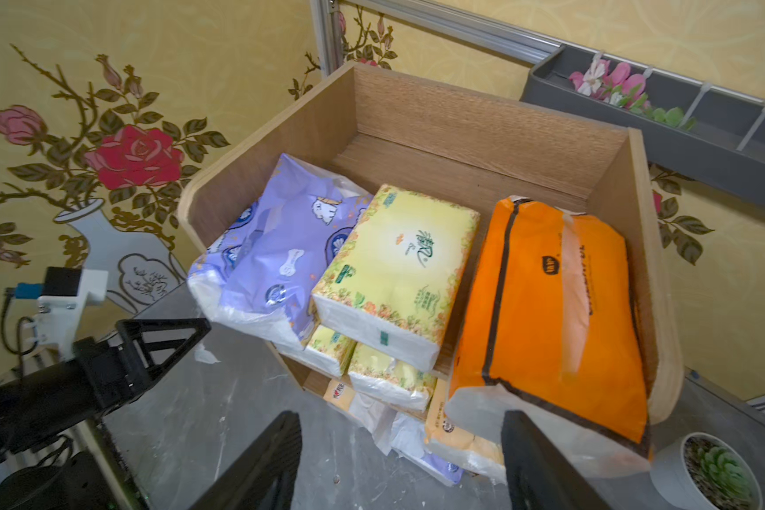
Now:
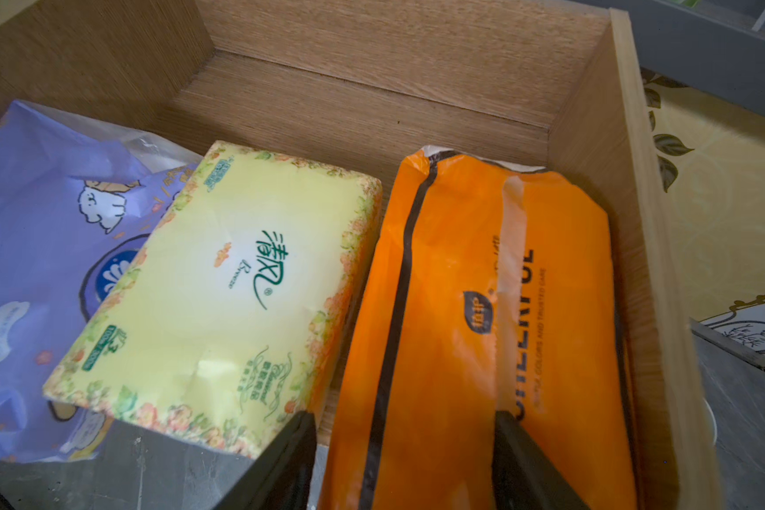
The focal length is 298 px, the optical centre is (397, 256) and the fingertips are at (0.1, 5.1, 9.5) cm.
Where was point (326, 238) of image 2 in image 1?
[453, 239]
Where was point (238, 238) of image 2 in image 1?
[406, 232]
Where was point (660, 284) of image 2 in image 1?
[654, 274]
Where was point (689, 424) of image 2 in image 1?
[666, 336]
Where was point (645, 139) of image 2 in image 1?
[648, 205]
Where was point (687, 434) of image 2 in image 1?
[665, 340]
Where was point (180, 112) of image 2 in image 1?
[337, 167]
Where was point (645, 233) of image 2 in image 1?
[646, 249]
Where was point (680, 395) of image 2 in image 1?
[662, 322]
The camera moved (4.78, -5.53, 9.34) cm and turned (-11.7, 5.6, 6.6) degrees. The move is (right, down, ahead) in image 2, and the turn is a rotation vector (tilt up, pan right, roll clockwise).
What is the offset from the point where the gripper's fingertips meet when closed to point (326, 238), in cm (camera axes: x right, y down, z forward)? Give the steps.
Same point in image 1: (453, 239)
Lens distortion: small
Corrected for the turn = (453, 239) rotated by (11.7, -5.6, -6.6) degrees = (419, 172)
Disparity in x = 419 - 326 = 93 px
Pixels from centre = 419 - 397 = 22 px
Depth = (focal length · move right - pixels from centre · move ahead) / disparity = (298 · 4.78 - 22 · 9.34) / 93 = (1424.44 - 205.48) / 93 = 1218.96 / 93 = 13.1 cm
Right of the camera = (x - centre x) · depth / focal length = (326 - 397) · 13.1 / 298 = -3.1 cm
Down from the camera = (y - centre y) · depth / focal length = (238 - 256) · 13.1 / 298 = -0.8 cm
From the fingertips = (right, down, depth) - fingertips = (-3.1, -0.8, 13.1) - (0.1, 5.1, 9.5) = (-3.2, -5.9, 3.6) cm
Between the fingers? no
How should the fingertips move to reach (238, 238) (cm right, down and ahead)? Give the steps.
Same point in image 1: (406, 232)
Lens distortion: small
Corrected for the turn = (406, 232) rotated by (11.7, -5.6, -6.6) degrees = (370, 170)
Disparity in x = 370 - 238 = 132 px
Pixels from centre = 370 - 397 = -27 px
Depth = (focal length · move right - pixels from centre · move ahead) / disparity = (298 · 4.78 - (-27) · 9.34) / 132 = (1424.44 - (-252.18)) / 132 = 1676.62 / 132 = 12.7 cm
Right of the camera = (x - centre x) · depth / focal length = (238 - 397) · 12.7 / 298 = -6.8 cm
Down from the camera = (y - centre y) · depth / focal length = (238 - 256) · 12.7 / 298 = -0.8 cm
From the fingertips = (right, down, depth) - fingertips = (-6.8, -0.8, 12.7) - (0.1, 5.1, 9.5) = (-6.9, -5.9, 3.2) cm
Between the fingers? no
